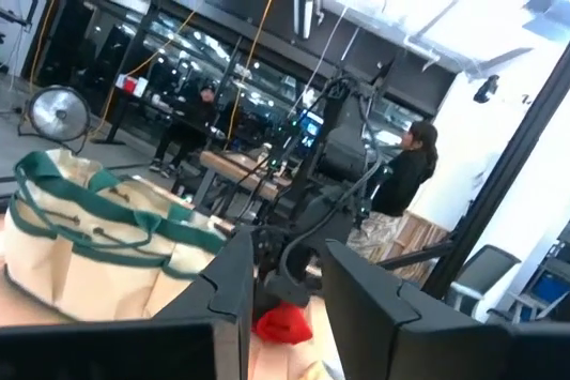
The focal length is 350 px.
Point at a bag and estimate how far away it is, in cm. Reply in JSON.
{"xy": [107, 255], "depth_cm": 31.1}
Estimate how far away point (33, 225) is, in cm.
30.4
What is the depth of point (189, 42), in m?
4.539
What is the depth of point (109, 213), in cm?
31.5
